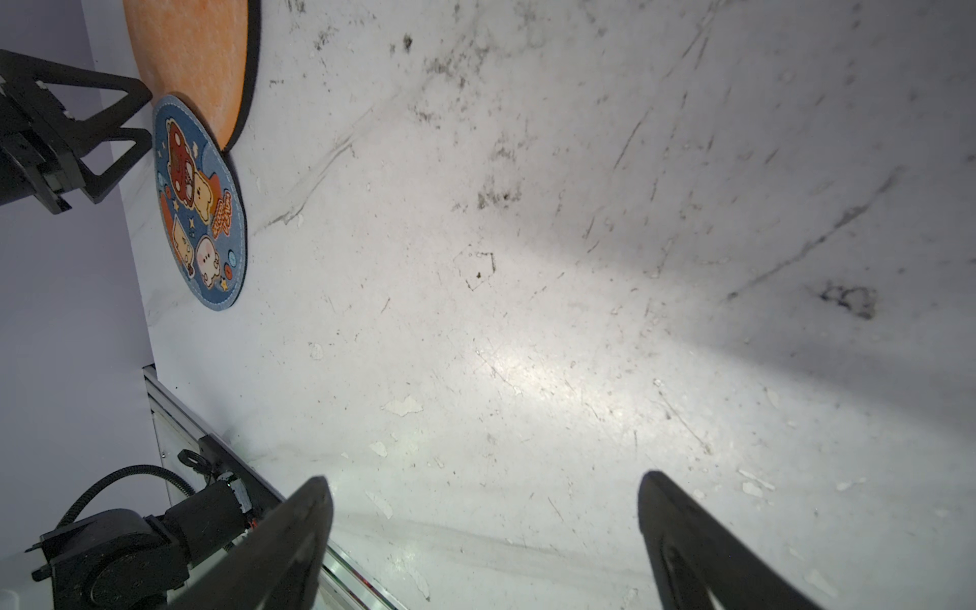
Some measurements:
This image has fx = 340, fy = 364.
The forward offset of the sheep-print coaster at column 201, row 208 from the gripper's fingertips along the gripper's pointing direction is 10.1 inches.
Lining my fingers up with the sheep-print coaster takes a sideways move of 10.4 inches to the left.
Relative to where the jaws point in the wrist view, the sheep-print coaster is 0.7 inches up.
